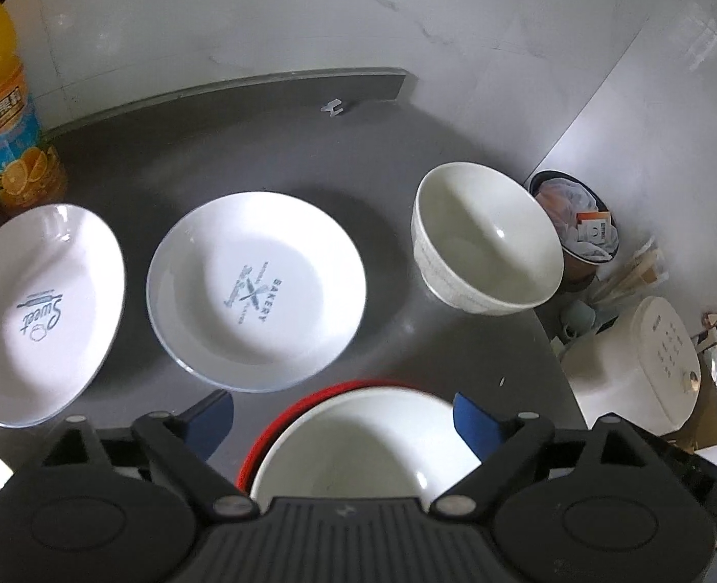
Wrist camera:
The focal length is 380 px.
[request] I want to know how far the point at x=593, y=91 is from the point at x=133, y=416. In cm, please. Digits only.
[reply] 97.5
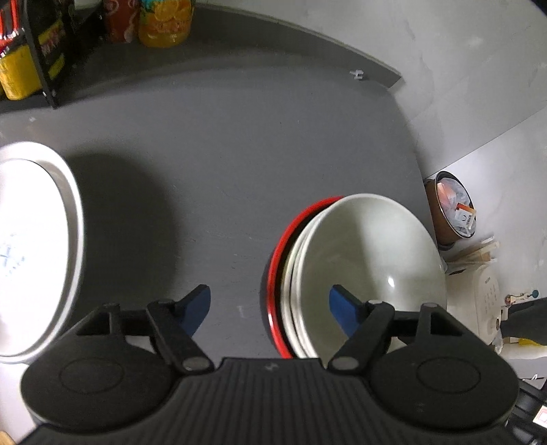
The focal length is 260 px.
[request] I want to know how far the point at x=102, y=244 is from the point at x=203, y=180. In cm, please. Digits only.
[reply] 12.1
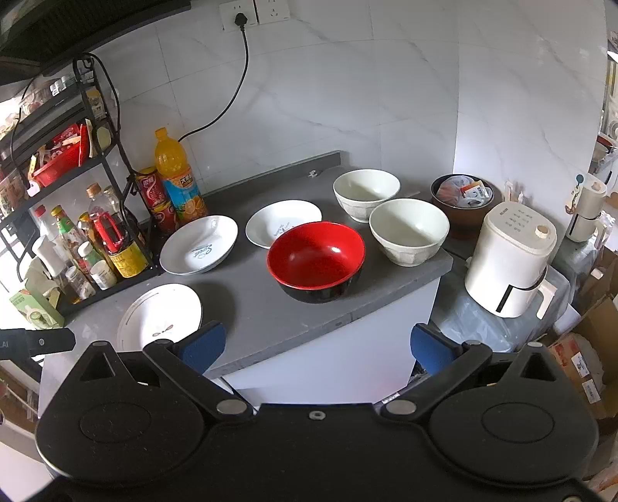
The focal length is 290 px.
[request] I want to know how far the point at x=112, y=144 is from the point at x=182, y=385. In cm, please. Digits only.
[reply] 70.7
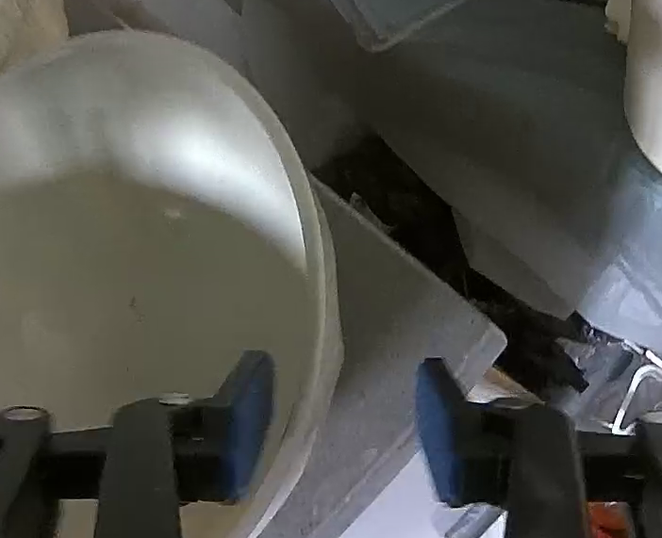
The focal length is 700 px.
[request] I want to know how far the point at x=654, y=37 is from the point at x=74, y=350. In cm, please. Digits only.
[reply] 29.2
